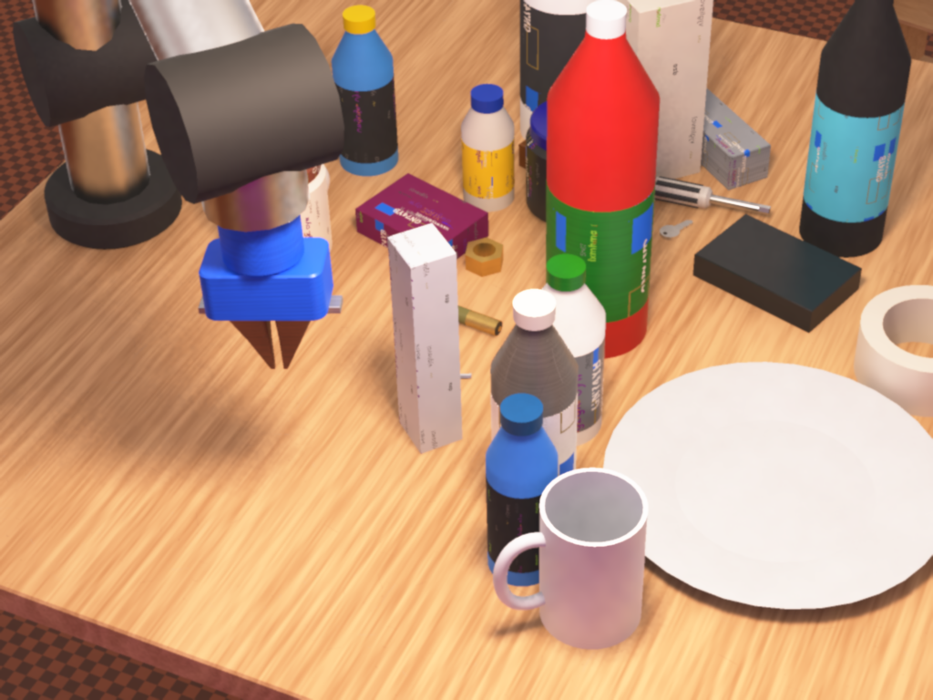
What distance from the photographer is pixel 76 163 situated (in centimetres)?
161.3

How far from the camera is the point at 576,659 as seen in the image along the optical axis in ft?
4.161

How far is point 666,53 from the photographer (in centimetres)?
160.4

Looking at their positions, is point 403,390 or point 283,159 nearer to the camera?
point 283,159

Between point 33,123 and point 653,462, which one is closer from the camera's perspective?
point 653,462

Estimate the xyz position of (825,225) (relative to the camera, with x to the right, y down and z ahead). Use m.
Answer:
(0.321, -0.111, 1.592)

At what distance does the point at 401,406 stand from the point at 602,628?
0.276 meters

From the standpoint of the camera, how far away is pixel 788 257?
1568 millimetres

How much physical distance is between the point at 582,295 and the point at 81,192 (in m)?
0.533

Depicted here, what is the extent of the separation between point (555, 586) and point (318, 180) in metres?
0.484

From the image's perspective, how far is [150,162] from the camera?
1.684m

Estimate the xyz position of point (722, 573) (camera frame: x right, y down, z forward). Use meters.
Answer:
(0.188, 0.164, 1.310)

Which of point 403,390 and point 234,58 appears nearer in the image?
point 234,58

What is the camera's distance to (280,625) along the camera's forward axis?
1298 mm

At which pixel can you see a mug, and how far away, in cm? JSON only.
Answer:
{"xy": [581, 573], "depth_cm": 122.3}

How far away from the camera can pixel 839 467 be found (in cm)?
140.1

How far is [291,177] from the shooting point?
118.5 cm

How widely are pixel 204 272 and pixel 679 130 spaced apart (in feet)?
1.953
